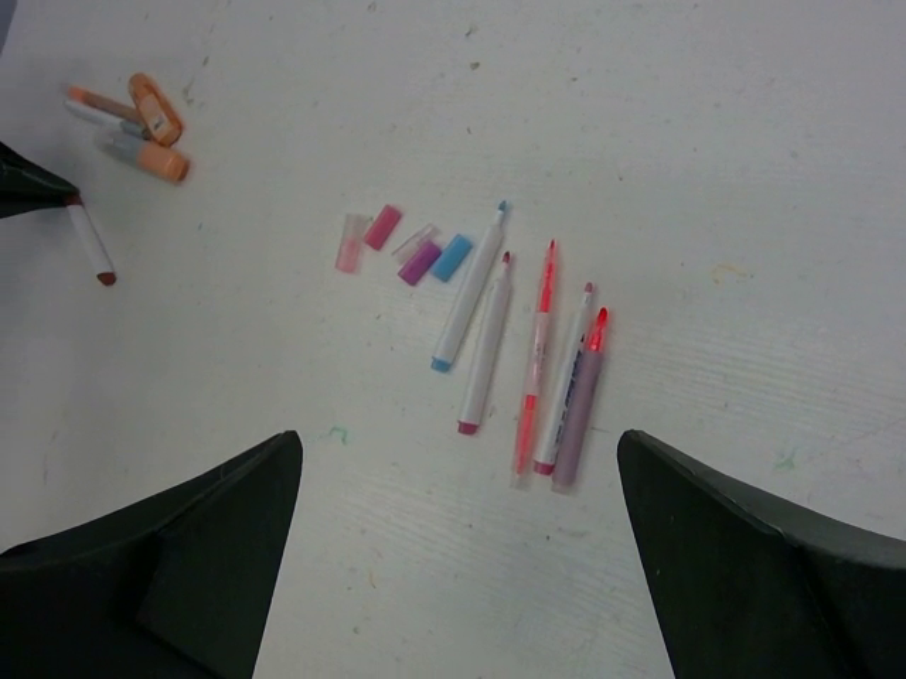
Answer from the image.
Q: The translucent pink cap near <347, 262>, left of the hand or right of it?
A: left
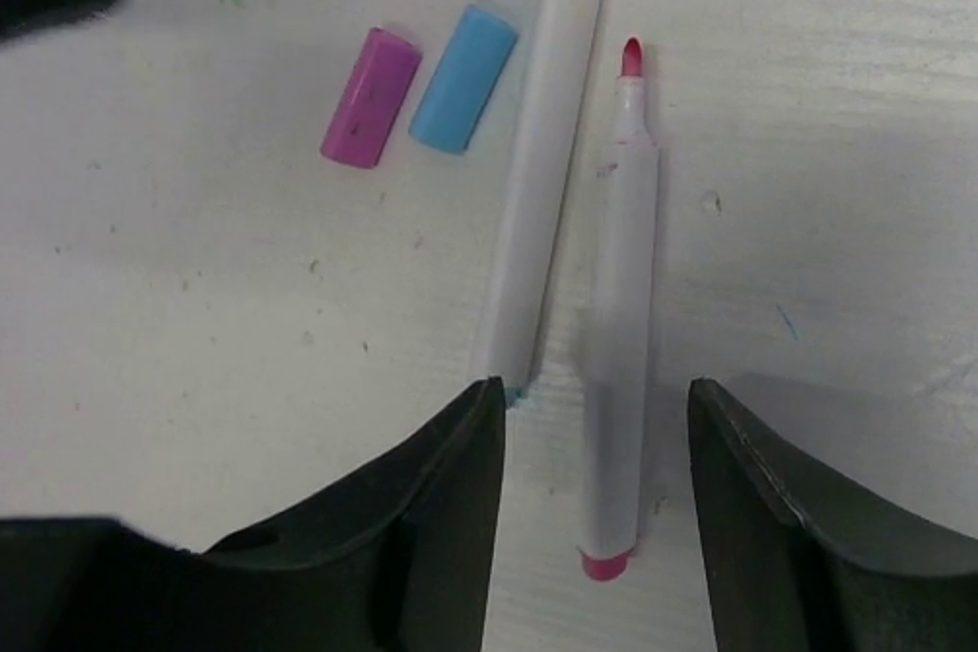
Q: The blue cap near <477, 53>, left of the hand or right of it?
A: left
